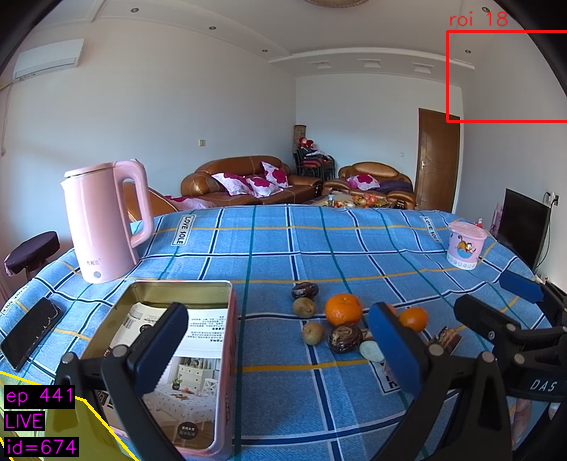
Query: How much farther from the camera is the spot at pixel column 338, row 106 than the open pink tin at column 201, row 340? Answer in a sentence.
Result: The spot at pixel column 338, row 106 sits deeper in the scene than the open pink tin at column 201, row 340, by 343.9 cm.
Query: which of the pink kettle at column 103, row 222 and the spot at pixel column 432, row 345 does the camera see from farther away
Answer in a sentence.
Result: When the pink kettle at column 103, row 222 and the spot at pixel column 432, row 345 are compared by camera distance, the farther is the pink kettle at column 103, row 222.
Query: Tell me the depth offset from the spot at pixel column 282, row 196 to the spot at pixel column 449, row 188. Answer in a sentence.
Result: The extra depth of the spot at pixel column 449, row 188 over the spot at pixel column 282, row 196 is 47.4 cm.
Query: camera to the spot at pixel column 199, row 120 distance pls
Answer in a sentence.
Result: The distance between the lens and the spot at pixel column 199, row 120 is 237.5 cm.
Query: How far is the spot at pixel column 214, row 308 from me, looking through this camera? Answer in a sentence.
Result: The distance between the lens and the spot at pixel column 214, row 308 is 27.5 cm.
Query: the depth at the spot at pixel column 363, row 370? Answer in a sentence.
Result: The camera depth at the spot at pixel column 363, row 370 is 18.3 cm.
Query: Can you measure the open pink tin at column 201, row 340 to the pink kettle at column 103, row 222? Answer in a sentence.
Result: The direct distance between the open pink tin at column 201, row 340 and the pink kettle at column 103, row 222 works out to 27.6 cm.
